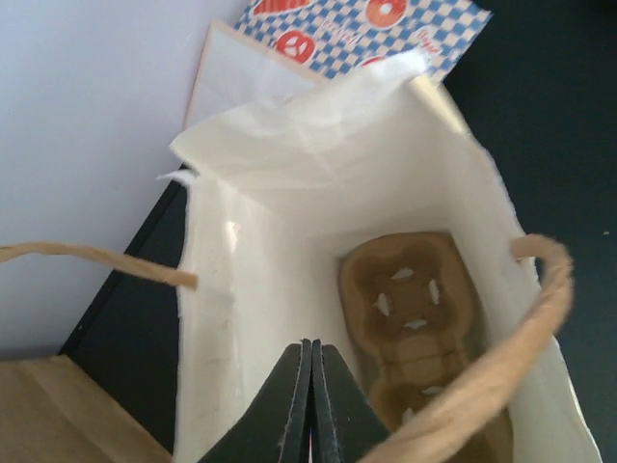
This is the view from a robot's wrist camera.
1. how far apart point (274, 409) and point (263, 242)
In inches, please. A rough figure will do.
7in
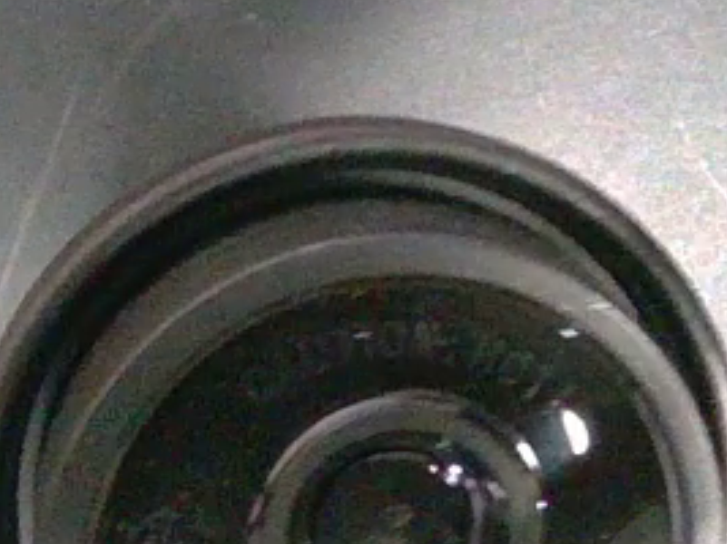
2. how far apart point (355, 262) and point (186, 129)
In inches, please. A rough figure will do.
5in
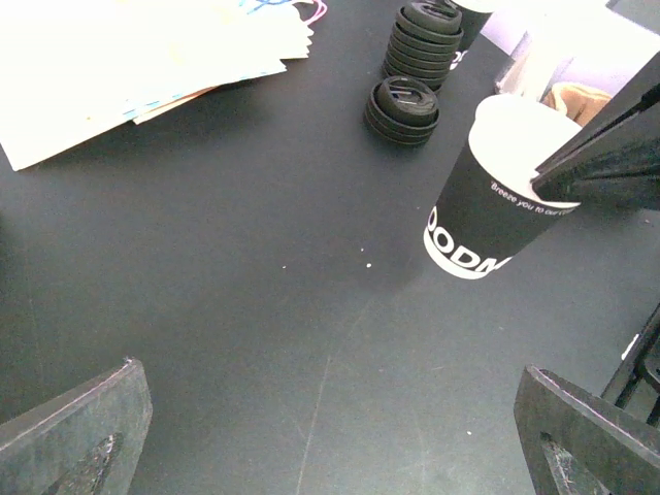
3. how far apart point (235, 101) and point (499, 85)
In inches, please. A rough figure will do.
15in
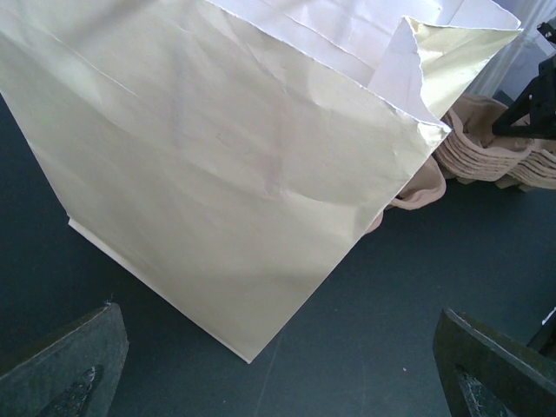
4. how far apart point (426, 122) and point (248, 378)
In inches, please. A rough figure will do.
11in
